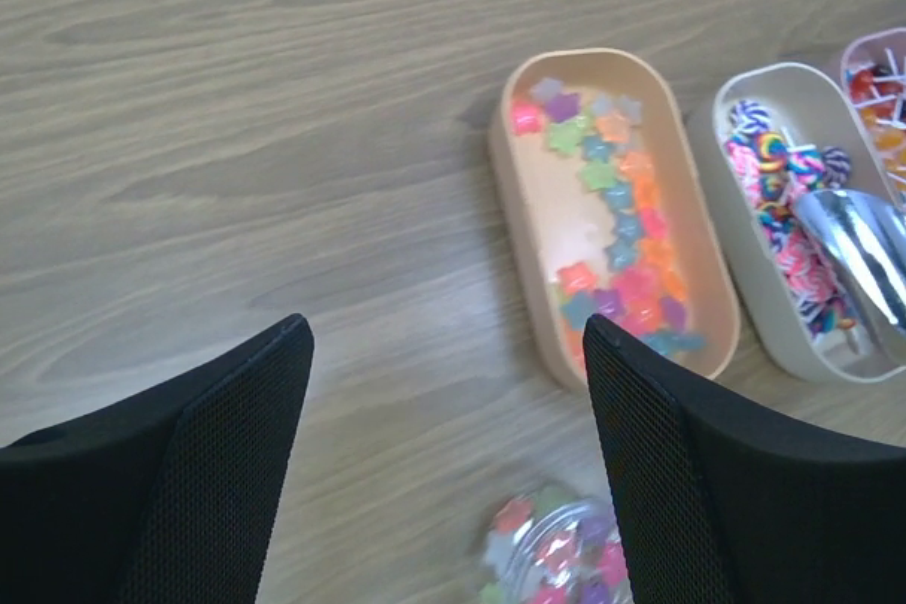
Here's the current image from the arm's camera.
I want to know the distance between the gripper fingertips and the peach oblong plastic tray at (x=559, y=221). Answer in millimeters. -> 200
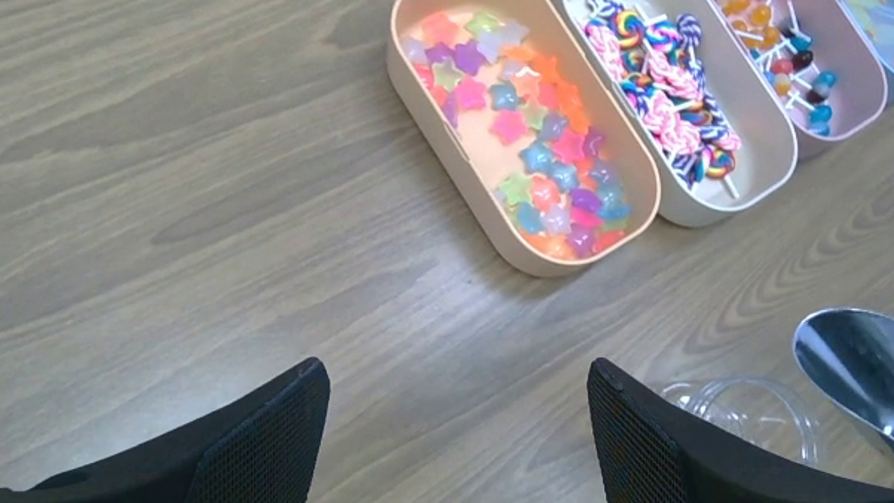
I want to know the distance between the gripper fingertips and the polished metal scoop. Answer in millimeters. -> 195
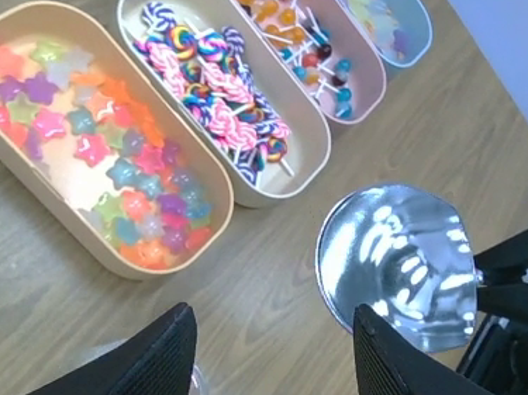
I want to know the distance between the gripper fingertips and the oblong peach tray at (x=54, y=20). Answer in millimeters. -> 309
